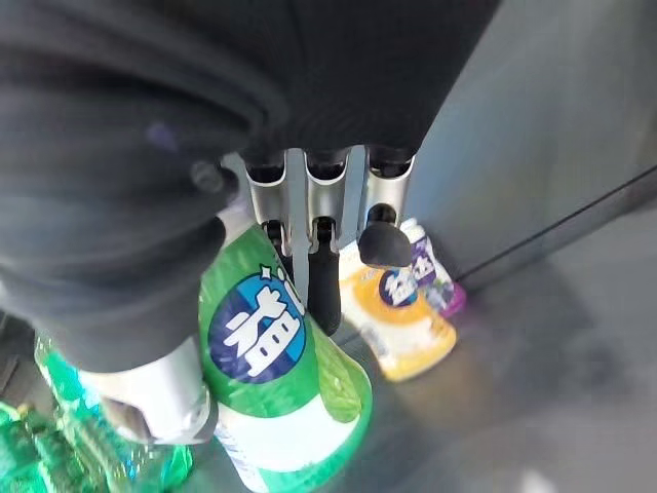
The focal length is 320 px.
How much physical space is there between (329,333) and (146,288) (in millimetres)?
101

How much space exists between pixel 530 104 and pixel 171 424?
31.9 cm

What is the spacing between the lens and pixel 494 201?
0.291 m

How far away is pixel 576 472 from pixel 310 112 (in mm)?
126

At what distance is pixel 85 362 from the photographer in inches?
2.57

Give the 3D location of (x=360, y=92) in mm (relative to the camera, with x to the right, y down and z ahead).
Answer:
(10, -36, 69)

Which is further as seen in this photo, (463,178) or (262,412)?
(463,178)

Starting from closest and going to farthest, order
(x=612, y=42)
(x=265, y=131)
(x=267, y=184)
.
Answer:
1. (x=265, y=131)
2. (x=267, y=184)
3. (x=612, y=42)

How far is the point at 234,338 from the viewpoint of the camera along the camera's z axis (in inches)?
3.88

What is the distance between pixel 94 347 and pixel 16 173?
34 millimetres

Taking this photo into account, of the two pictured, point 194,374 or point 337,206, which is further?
point 337,206

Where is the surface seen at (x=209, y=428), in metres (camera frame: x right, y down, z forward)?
(-0.030, 0.049, 0.096)

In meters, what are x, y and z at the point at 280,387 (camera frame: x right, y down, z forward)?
(-0.010, 0.039, 0.102)

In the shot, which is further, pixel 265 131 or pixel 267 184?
pixel 267 184

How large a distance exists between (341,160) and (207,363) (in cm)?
7.8

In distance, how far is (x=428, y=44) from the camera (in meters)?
0.058

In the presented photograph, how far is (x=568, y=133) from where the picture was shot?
25.2 centimetres

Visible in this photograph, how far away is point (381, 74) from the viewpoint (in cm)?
6.4

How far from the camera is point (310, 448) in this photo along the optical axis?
0.343ft

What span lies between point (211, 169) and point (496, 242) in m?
0.305

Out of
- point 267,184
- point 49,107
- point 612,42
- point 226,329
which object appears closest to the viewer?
point 49,107

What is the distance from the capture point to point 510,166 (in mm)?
277

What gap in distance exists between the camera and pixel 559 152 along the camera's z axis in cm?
25.8
